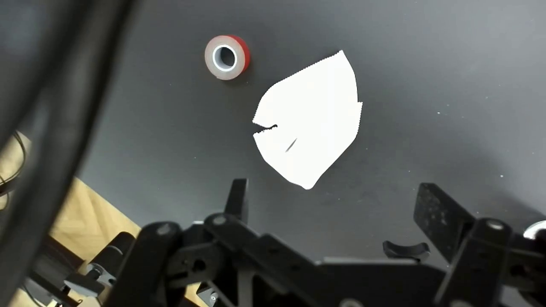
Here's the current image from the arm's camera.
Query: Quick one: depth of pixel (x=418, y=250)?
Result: Approx. 47.3 cm.
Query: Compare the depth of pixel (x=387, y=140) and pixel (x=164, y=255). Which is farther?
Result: Pixel (x=387, y=140).
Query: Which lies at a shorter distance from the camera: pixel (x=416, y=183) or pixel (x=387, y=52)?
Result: Pixel (x=387, y=52).
